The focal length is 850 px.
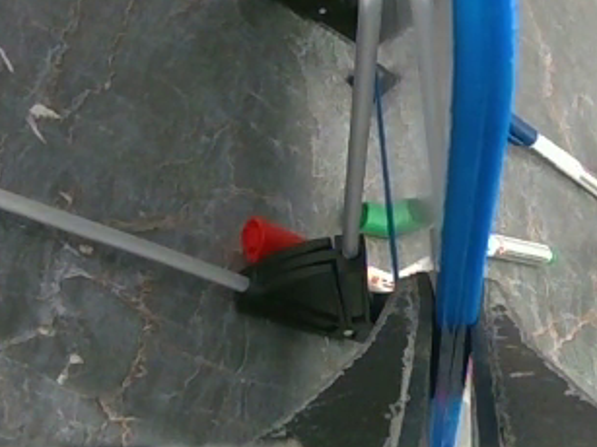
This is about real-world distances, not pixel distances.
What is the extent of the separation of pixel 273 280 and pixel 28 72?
90mm

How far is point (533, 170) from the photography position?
45.8 cm

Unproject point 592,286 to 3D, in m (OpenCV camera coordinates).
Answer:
(0.160, 0.035, 0.442)

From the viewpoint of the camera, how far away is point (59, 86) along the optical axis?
10.16 inches

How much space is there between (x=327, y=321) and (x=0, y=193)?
0.329 ft

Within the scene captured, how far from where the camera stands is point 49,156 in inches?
9.62

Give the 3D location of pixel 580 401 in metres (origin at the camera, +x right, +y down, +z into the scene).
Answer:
(0.030, 0.019, 0.088)

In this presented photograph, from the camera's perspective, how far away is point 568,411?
0.085 metres

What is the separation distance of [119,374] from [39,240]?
0.130ft

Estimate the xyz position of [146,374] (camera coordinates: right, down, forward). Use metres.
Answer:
(-0.038, 0.039, 0.233)

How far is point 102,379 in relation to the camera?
224 mm

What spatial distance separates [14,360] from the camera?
21.1 cm

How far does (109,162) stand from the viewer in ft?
0.846

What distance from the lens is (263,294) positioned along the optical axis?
0.850 ft

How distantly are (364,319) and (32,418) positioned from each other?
0.348 feet

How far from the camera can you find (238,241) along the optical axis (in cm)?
27.7

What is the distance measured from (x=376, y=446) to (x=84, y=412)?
152 millimetres
